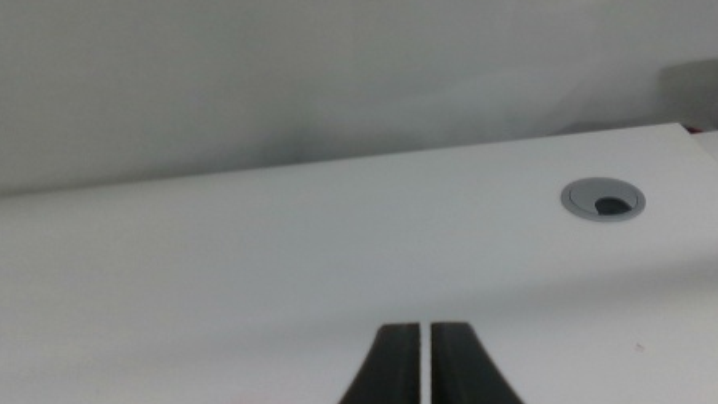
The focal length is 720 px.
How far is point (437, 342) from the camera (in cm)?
11.2
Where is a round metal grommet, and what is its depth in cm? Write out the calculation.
Position in the image: (597, 198)
Endpoints: (562, 199), (645, 199)
Apparent size = 645 − 562 = 83 px
Actual size ≈ 5.9 cm
Distance = focal length × actual size / apparent size = 720 × 5.9 / 83 = 51.2 cm
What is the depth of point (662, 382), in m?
0.369
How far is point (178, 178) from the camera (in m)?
0.585
